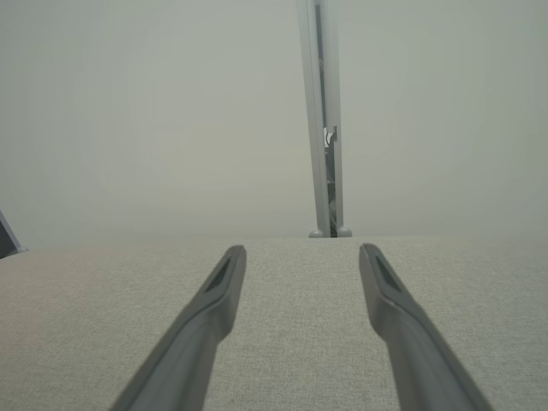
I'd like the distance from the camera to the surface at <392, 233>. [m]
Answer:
approximately 0.723 metres
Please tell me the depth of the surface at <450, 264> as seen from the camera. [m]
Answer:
approximately 0.325 metres
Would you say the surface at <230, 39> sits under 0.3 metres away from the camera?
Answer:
no
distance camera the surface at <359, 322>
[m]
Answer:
approximately 0.262 metres
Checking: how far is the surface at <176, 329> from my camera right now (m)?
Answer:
approximately 0.077 metres
